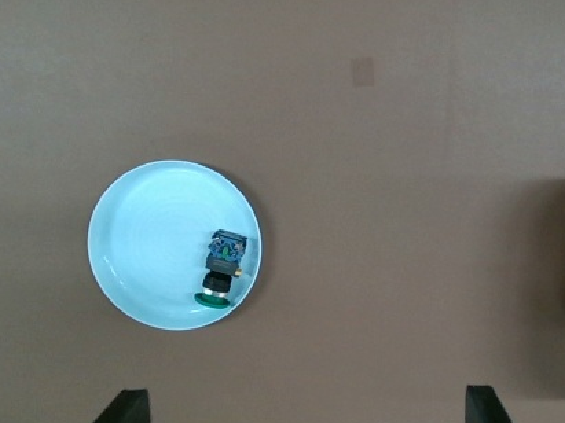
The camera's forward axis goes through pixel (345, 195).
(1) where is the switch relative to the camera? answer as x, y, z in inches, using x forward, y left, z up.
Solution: (21.8, 5.1, -3.0)
